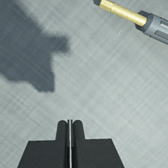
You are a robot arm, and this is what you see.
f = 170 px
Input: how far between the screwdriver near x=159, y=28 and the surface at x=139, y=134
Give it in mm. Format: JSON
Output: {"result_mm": 101}
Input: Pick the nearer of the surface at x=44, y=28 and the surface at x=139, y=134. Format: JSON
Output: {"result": "surface at x=44, y=28"}
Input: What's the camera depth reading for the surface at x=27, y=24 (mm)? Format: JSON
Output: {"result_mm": 144}
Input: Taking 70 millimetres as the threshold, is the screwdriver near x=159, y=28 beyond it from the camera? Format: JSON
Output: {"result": true}
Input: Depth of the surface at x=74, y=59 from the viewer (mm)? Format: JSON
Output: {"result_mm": 153}
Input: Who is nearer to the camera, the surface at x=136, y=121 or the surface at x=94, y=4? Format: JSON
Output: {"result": "surface at x=94, y=4"}
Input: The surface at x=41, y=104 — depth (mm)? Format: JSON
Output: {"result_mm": 160}
